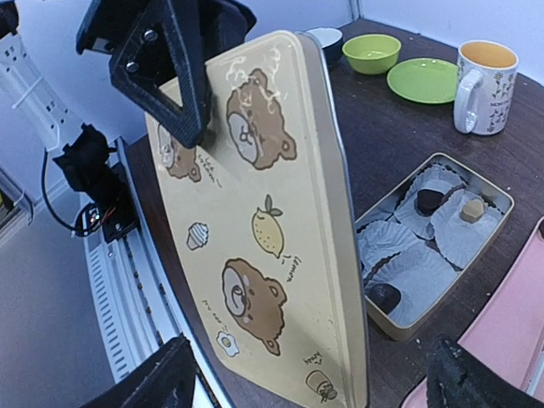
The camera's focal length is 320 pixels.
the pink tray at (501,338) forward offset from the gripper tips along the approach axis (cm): 10
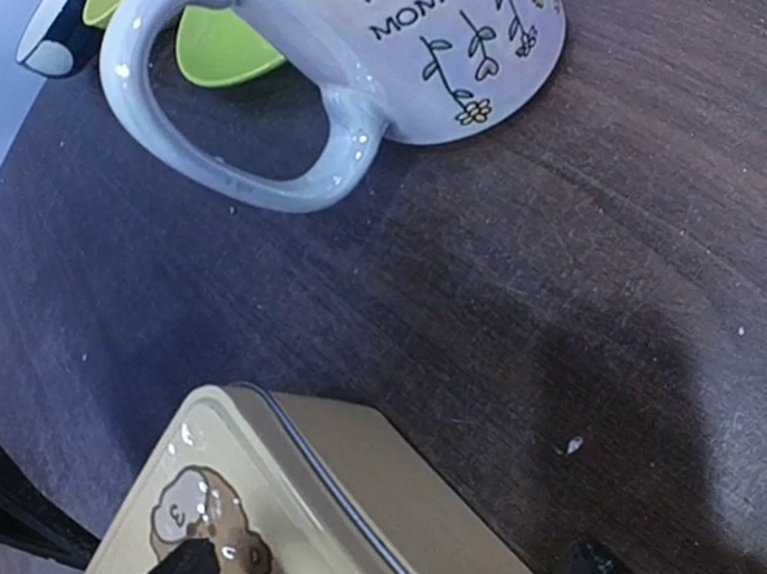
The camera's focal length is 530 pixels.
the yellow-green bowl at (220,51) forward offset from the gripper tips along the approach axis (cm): 21
